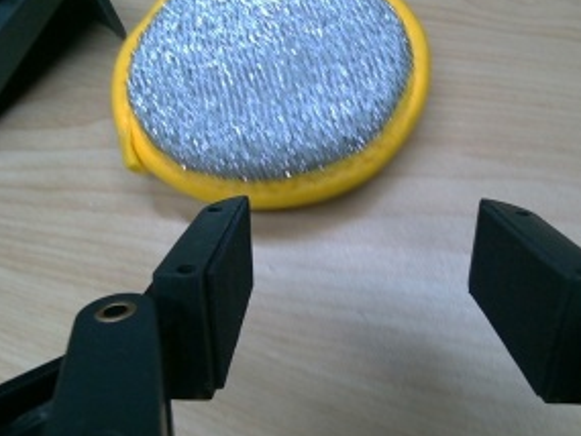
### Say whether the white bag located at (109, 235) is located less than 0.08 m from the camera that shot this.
not visible

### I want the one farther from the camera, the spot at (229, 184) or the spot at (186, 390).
spot at (229, 184)

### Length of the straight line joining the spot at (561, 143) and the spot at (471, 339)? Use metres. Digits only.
0.084

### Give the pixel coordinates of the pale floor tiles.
not in frame

